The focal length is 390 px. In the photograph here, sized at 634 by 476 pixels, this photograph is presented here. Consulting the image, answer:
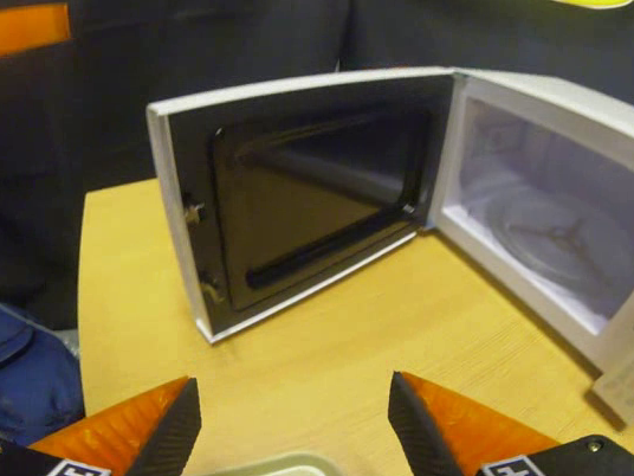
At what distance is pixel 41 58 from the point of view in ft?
2.554

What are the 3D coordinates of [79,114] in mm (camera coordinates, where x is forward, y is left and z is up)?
(929, 712, 422)

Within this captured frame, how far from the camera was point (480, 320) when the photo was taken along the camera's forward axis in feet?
1.286

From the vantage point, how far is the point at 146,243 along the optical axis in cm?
48.3

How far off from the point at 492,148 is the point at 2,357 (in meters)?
0.985

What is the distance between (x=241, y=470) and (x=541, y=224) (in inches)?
17.91

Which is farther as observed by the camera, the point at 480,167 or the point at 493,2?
the point at 493,2

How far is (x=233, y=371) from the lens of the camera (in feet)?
1.058

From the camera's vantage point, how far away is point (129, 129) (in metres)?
1.049

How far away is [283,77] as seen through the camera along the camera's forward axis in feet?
3.460

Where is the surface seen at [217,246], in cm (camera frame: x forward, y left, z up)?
(29.5, 7.9, -0.8)

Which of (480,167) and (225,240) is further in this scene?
(480,167)

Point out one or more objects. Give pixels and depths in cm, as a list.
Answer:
- blue bag [7,372]: 54.4 cm

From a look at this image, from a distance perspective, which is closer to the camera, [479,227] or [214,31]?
[479,227]

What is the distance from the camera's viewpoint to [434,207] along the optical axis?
0.498 m

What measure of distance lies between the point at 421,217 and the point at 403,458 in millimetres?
339

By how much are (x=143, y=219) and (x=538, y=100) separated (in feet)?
1.789

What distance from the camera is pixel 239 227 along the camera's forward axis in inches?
11.87
